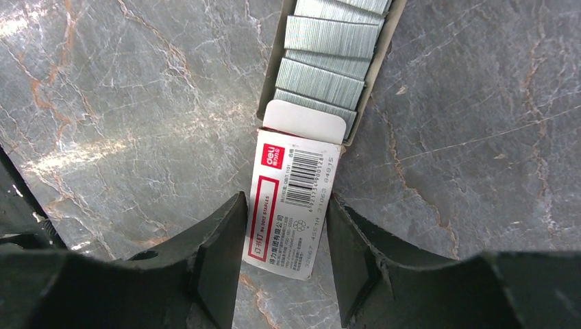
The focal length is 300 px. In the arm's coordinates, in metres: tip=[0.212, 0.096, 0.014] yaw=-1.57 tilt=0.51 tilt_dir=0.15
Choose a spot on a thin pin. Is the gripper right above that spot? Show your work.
Thin pin: pixel (313, 82)
Where the gripper would land: (285, 198)
Offset right in the picture ≈ 0.012 m
Offset up in the picture ≈ 0.057 m
Picture right, in the arm's axes = (cos(yaw), sin(yaw)) = (cos(-1.57), sin(-1.57)) = (0.001, -1.000)
Picture up, in the arm's axes = (-sin(yaw), cos(yaw)) = (1.000, 0.001)
Move = offset right × picture right + offset up × picture up = 0.012 × (0.001, -1.000) + 0.057 × (1.000, 0.001) = (0.057, -0.012) m
New position = tip + move = (0.212, 0.096) + (0.057, -0.012) = (0.269, 0.084) m
Distance to move = √(0.057² + (-0.012)²) = 0.058 m
Lined up (within 0.02 m)? 0.058 ≥ 0.02, so no
